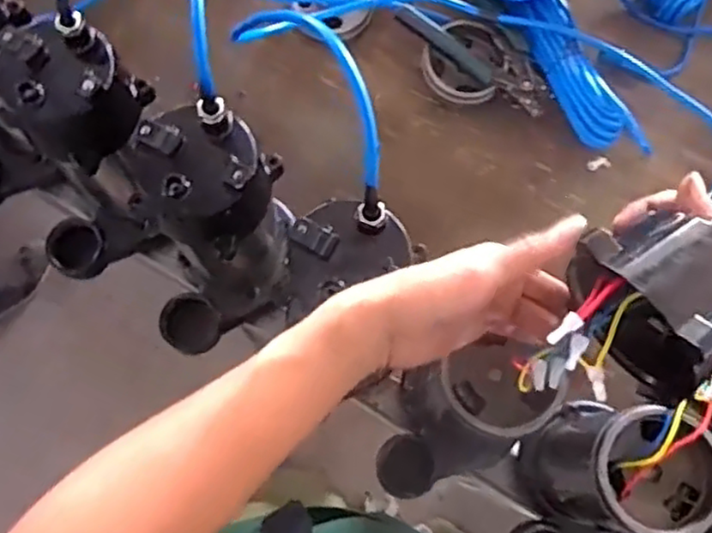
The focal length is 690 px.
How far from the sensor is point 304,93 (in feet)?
2.593

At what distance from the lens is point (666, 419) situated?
0.486 meters

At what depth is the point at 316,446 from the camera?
1452 mm

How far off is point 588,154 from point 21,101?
0.550 metres

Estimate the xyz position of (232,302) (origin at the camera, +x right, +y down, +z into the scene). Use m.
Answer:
(-0.118, 0.034, 0.654)

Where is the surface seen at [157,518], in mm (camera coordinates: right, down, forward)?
(-106, 134, 365)

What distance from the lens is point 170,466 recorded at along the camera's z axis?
367mm

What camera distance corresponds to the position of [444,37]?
72.4 cm

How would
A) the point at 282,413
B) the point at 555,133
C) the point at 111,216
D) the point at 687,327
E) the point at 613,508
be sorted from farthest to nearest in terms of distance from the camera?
the point at 555,133
the point at 111,216
the point at 613,508
the point at 282,413
the point at 687,327

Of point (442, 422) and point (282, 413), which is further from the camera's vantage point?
point (442, 422)

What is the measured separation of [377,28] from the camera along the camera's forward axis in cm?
81.8

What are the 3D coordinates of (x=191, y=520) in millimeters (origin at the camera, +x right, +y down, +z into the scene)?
(-90, 139, 375)

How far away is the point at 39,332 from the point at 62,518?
1.373 metres

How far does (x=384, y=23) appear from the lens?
83.4 centimetres

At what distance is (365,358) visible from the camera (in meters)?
0.400

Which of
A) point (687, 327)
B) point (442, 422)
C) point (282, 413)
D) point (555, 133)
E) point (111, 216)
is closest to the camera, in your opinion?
point (687, 327)

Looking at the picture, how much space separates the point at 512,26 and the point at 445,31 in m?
0.072

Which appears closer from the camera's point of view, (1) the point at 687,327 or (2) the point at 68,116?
(1) the point at 687,327

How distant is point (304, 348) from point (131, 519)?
0.127 metres

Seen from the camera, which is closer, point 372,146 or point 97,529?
point 97,529

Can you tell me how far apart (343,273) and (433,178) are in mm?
257

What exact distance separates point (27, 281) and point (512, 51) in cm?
125.4

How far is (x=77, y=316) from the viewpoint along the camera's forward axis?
1614 millimetres
